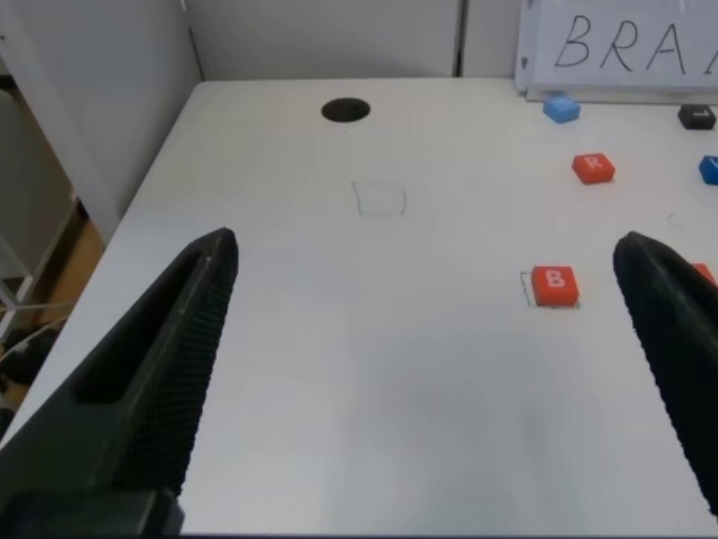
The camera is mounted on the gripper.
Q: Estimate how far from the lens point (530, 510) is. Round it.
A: About 28 centimetres from the camera.
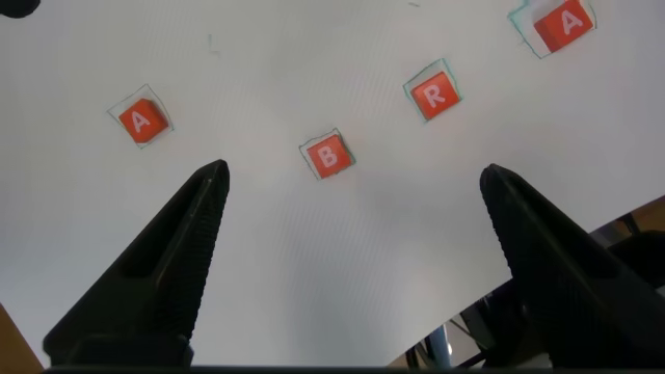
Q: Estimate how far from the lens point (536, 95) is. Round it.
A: About 29 centimetres from the camera.
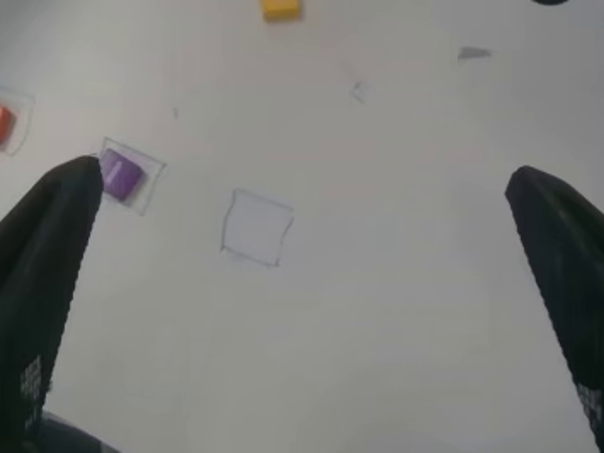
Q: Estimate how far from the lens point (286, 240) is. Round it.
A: About 43 centimetres from the camera.
